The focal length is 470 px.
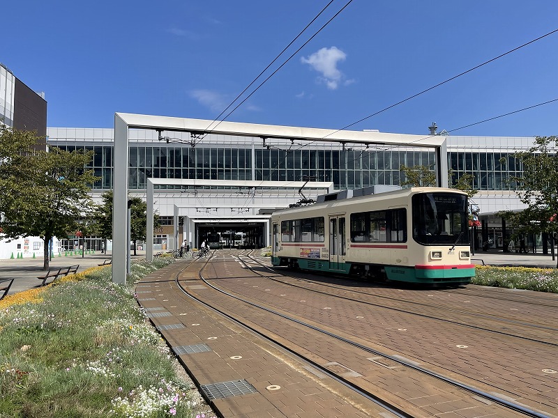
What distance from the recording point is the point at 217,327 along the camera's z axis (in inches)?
357

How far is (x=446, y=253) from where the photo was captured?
1490cm

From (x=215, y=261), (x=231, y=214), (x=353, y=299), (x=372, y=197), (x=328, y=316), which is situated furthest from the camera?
(x=231, y=214)

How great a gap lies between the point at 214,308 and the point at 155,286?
7087 mm

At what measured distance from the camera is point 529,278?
52.1 feet

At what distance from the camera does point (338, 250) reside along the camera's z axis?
1909 cm

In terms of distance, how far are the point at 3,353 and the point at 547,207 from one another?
70.6 ft

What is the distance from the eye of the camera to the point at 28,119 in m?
64.8

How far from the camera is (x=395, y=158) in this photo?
70938 mm

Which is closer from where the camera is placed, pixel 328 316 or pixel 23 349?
pixel 23 349

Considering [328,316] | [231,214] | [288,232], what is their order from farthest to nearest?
[231,214] → [288,232] → [328,316]

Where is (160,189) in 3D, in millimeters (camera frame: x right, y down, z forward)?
(-16731, -2699, 65500)

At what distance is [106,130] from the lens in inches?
2717

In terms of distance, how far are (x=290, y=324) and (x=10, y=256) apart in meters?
44.3

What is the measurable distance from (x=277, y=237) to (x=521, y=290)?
1340 centimetres

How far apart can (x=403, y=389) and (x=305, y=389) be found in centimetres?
108

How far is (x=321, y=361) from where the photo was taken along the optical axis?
6305mm

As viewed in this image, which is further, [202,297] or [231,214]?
[231,214]

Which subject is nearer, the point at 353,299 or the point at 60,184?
the point at 353,299

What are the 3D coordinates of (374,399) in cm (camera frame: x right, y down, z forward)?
(99, 198, 482)

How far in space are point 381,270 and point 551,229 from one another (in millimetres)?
8912

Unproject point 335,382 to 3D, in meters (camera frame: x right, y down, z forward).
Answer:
(0.66, 2.01, 5.41)

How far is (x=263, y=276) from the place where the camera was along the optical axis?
72.1ft
